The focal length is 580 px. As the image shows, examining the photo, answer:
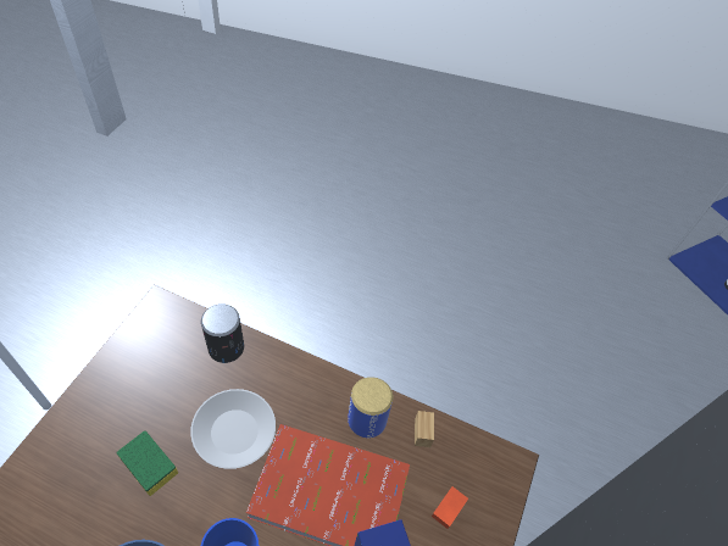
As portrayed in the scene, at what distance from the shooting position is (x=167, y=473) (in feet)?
3.211

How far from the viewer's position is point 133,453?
3.260ft

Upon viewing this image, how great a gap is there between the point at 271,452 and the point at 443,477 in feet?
1.029

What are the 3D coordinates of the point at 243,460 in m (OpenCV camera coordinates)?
(-0.217, 0.337, 1.022)

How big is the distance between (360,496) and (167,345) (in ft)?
1.627

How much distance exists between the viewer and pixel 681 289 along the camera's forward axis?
2380 mm

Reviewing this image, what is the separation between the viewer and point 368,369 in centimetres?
203.7

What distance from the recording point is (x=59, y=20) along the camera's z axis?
7.401ft

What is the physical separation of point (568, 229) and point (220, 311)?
1850mm

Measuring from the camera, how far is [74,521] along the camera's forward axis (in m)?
0.946

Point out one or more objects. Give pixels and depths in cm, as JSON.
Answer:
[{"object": "block", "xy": [424, 429], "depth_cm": 106.6}, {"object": "can", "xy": [370, 407], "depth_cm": 100.5}]

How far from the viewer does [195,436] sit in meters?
1.035

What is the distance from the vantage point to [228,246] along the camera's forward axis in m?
2.330

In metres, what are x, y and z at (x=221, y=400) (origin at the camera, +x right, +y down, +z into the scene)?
(-0.273, 0.244, 1.088)
